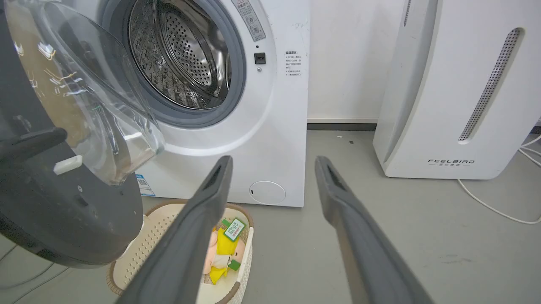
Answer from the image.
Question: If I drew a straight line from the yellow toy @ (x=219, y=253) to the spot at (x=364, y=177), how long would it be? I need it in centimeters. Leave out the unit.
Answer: 58.1

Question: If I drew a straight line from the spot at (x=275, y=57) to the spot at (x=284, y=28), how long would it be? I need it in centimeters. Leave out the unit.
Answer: 5.7

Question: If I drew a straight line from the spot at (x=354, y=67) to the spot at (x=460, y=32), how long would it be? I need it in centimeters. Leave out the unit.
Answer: 42.1

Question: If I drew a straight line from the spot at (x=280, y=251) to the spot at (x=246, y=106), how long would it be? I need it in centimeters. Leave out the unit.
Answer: 41.3

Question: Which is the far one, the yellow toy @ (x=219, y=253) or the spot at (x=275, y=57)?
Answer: yellow toy @ (x=219, y=253)

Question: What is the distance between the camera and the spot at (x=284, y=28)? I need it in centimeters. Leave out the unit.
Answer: 36.8

